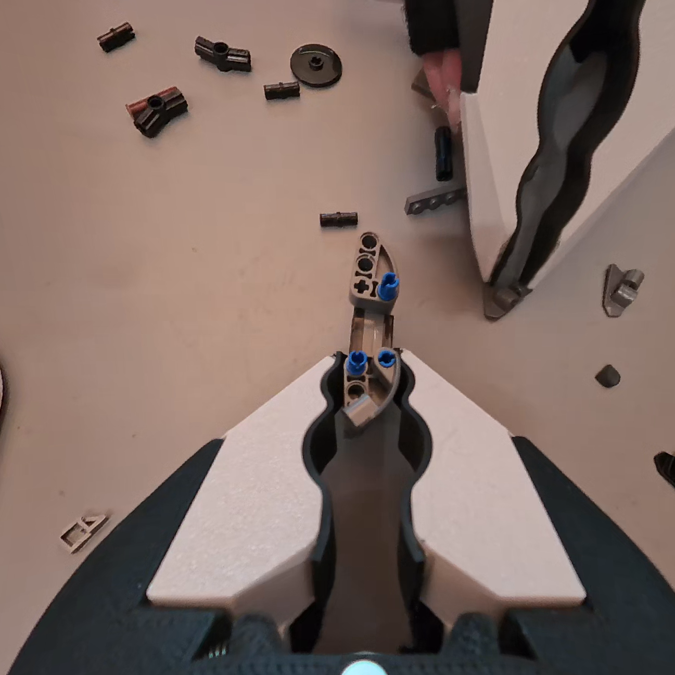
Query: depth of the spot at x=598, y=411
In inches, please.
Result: Approx. 6.3 inches.
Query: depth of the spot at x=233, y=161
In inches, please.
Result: Approx. 7.9 inches.
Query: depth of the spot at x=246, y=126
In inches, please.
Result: Approx. 8.2 inches.
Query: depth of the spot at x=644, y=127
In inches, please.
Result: Approx. 5.1 inches.
